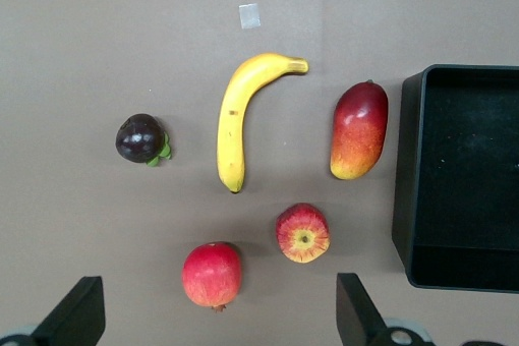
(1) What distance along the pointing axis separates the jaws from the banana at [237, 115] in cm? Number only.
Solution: 32.4
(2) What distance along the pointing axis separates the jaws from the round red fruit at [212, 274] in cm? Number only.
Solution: 30.4
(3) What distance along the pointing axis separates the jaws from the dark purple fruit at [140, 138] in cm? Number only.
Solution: 31.6
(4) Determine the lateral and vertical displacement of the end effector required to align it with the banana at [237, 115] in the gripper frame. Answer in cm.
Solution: left: 0.2, up: 5.7
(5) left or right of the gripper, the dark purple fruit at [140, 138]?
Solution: left
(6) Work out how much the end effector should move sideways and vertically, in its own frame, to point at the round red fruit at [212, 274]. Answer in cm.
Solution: left: 3.3, down: 13.5
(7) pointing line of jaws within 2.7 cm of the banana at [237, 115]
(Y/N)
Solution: N.
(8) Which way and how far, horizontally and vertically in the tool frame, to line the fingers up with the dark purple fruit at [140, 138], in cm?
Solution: left: 11.9, up: 3.0
